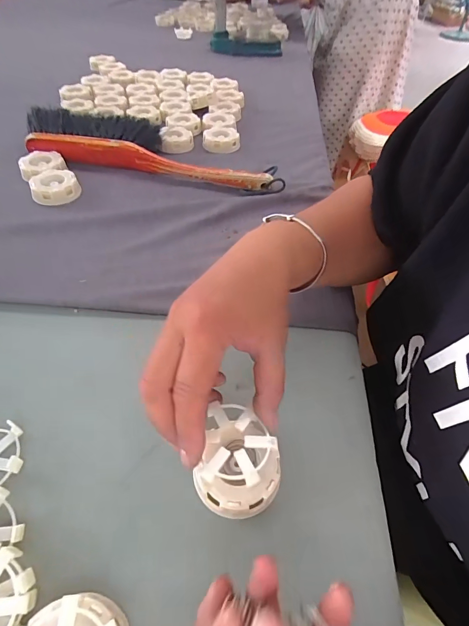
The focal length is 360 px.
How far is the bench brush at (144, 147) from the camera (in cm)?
54.5
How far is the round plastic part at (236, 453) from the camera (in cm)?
25.0
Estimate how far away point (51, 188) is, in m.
0.480
